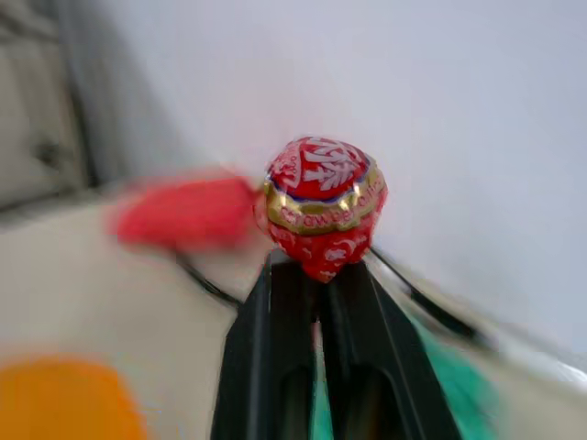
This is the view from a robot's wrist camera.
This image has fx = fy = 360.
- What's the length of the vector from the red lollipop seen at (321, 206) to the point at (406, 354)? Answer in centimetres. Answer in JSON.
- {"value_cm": 3.0}
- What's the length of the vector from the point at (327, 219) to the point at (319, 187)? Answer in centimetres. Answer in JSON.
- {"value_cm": 0.6}
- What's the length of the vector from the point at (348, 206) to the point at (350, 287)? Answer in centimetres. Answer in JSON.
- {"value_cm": 1.5}
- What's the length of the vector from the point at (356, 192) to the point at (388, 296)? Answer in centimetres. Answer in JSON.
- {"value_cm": 2.0}
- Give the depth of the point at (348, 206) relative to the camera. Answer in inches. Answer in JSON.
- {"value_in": 2.7}
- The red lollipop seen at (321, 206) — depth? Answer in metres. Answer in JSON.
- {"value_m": 0.067}
